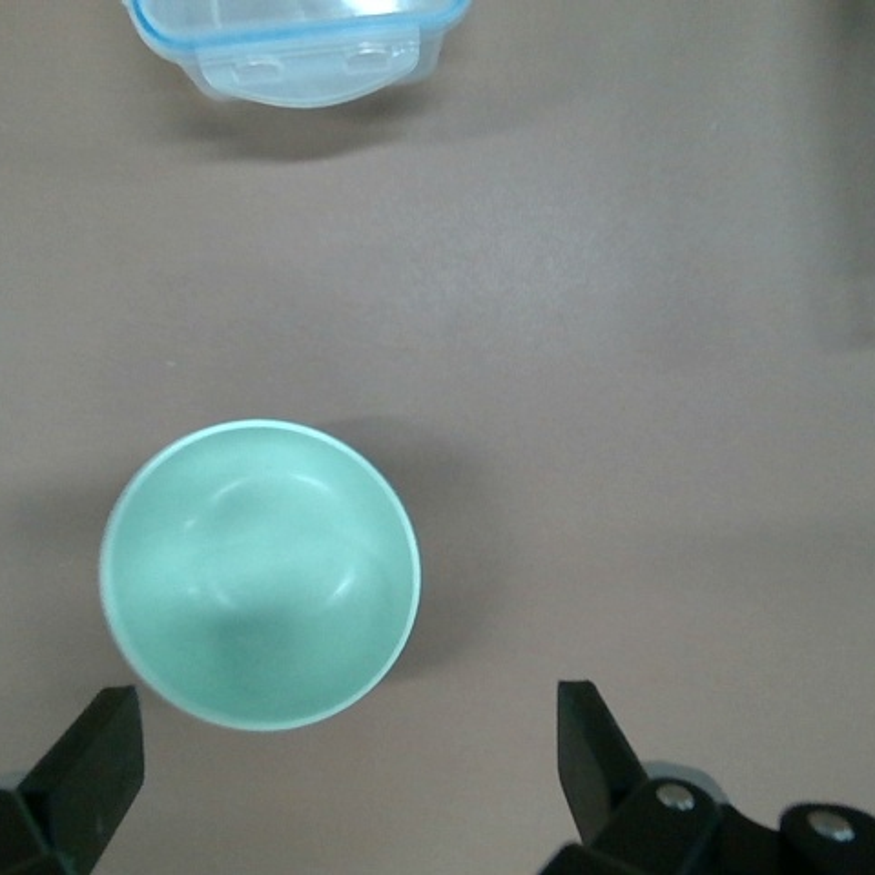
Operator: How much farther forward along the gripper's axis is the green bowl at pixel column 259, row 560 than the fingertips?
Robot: Something like 0.177 meters.
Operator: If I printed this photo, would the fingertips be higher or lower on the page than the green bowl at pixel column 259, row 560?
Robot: The fingertips are lower in the photo.
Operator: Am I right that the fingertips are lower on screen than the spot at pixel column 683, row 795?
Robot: No.
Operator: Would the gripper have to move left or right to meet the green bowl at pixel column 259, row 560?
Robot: left
